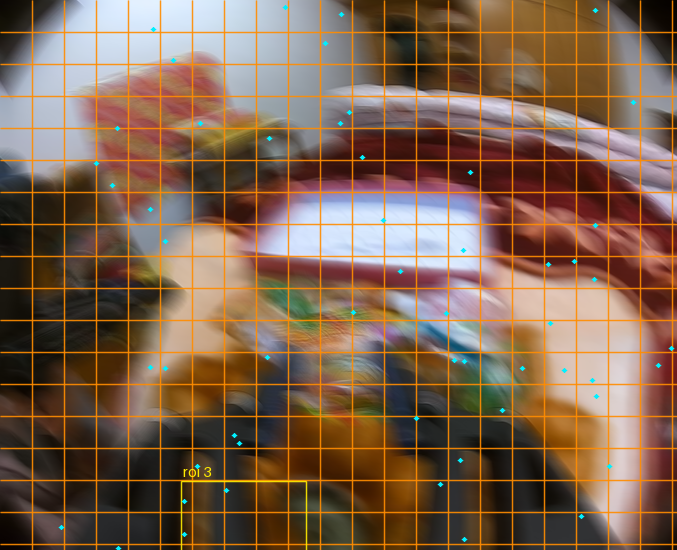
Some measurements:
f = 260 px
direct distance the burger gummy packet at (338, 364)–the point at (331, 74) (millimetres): 2931
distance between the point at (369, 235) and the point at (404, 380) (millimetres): 250
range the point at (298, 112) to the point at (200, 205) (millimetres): 1204
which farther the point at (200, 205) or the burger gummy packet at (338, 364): point at (200, 205)
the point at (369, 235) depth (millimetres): 318
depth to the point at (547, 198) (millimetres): 340
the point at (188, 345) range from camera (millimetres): 250
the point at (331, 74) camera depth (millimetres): 2040
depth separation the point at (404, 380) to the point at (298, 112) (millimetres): 1766
